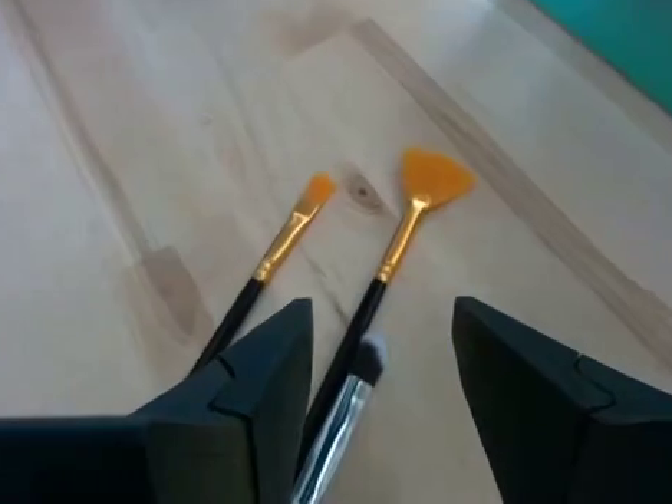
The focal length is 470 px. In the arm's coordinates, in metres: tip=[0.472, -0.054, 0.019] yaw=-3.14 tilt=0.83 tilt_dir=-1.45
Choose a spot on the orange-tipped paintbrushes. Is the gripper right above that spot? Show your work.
Orange-tipped paintbrushes: pixel (374, 295)
Spot straight below the gripper: (397, 347)
Gap right in the picture ≈ -0.006 m
Gap up in the picture ≈ 0.015 m
Picture right, in the arm's axes = (cos(yaw), sin(yaw)) = (cos(-3.14), sin(-3.14)) = (-1.000, -0.002)
Picture up, in the arm's axes = (-sin(yaw), cos(yaw)) = (0.002, -1.000)
Move = gap right × picture right + gap up × picture up = -0.006 × (-1.000, -0.002) + 0.015 × (0.002, -1.000) = (0.006, -0.015) m
Target = tip + move = (0.472, -0.054) + (0.006, -0.015) = (0.478, -0.069) m
Distance to move = √(0.006² + (-0.015)²) = 0.016 m
Lined up (within 0.02 m)? 0.016 < 0.02, so yes
